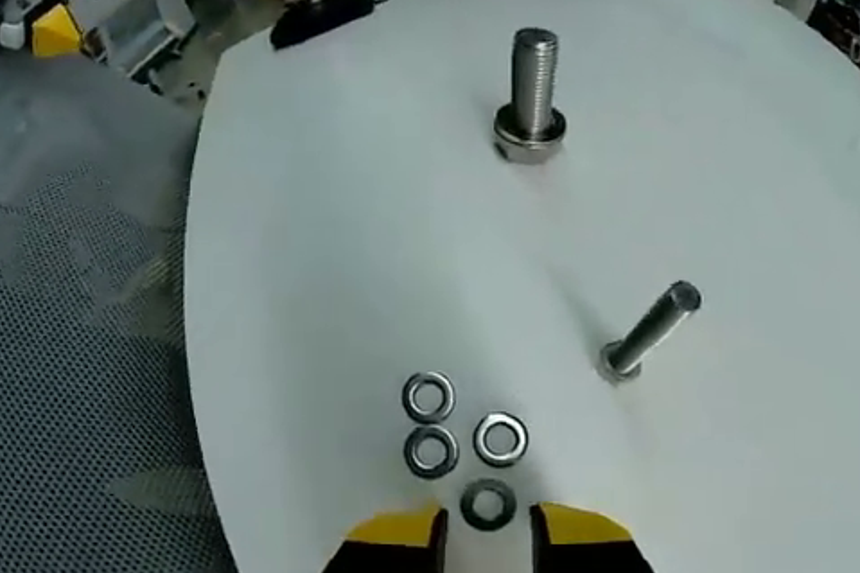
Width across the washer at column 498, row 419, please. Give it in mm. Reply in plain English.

The width across the washer at column 498, row 419 works out to 18 mm.

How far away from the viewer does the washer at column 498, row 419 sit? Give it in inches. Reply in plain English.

In camera coordinates, the washer at column 498, row 419 has a depth of 5.2 in.

